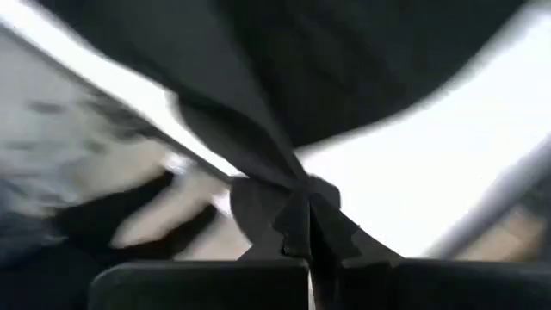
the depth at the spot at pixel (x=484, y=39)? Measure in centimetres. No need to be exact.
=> 26 centimetres
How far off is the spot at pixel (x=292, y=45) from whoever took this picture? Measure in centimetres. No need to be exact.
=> 29 centimetres
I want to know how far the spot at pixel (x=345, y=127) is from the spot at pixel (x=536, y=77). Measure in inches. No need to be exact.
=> 7 inches
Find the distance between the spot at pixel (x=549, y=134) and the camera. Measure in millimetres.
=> 273 millimetres
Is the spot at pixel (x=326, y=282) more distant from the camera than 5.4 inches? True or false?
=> false
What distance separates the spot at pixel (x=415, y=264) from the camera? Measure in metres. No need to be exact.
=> 0.04 metres
